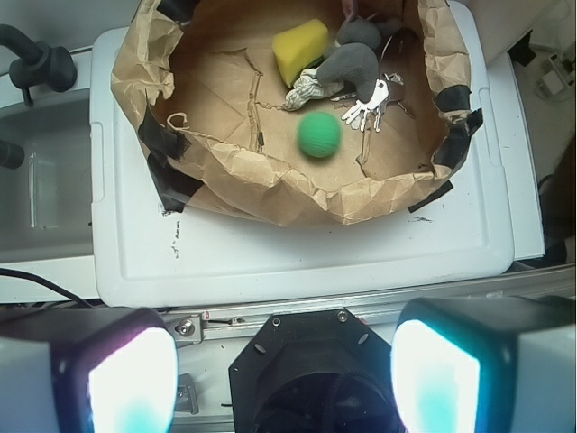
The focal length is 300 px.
Straight-line distance, the surface at (17, 153) to the surface at (147, 260): 8.2 inches.
Looking through the camera, the surface at (17, 153) is about 12.5 inches away.
From where the picture was taken, the surface at (67, 53) is about 12.2 inches away.
From the camera's viewpoint, the farther of the surface at (275, 197) and the surface at (495, 193) is the surface at (495, 193).
The surface at (147, 260) is at a depth of 11.4 inches.
The scene depth at the surface at (246, 106) is 11.6 inches.
